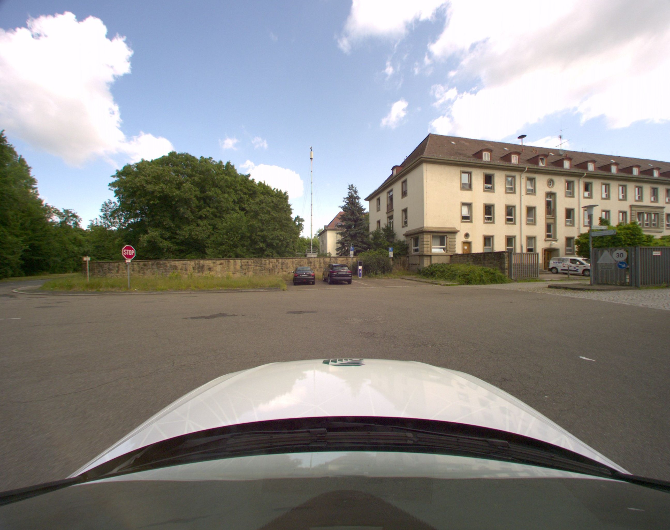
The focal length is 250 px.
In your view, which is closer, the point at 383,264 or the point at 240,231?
the point at 383,264

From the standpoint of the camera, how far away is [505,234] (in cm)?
2846

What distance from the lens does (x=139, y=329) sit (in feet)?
18.7

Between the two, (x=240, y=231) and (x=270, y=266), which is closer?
(x=270, y=266)

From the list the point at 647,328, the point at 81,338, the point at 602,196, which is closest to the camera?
the point at 81,338

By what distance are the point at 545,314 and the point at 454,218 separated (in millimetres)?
21755

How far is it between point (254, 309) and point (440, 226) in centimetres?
2337

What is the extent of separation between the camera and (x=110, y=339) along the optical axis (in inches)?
196

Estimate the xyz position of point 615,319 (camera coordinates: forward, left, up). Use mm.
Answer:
(6603, -7257, -1445)

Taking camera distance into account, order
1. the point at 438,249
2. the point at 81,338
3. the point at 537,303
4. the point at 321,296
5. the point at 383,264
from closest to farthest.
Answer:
the point at 81,338 < the point at 537,303 < the point at 321,296 < the point at 383,264 < the point at 438,249

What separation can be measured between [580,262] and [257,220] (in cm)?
3722

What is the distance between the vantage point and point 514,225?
1132 inches

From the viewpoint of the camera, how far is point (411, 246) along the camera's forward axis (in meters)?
28.9

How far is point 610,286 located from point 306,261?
72.8 ft

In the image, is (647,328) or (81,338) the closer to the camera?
(81,338)

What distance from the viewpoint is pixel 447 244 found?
2681cm

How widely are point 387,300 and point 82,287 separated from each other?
2051 cm

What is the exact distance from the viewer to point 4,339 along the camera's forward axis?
5.08 m

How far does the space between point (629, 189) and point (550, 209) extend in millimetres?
11564

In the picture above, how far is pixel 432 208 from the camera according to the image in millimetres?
26384

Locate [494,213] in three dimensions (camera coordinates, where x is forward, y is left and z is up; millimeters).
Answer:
(28195, -17427, 5580)

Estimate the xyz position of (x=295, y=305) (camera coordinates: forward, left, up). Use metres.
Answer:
(8.81, 1.55, -1.45)

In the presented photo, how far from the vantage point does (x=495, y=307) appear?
27.1 feet
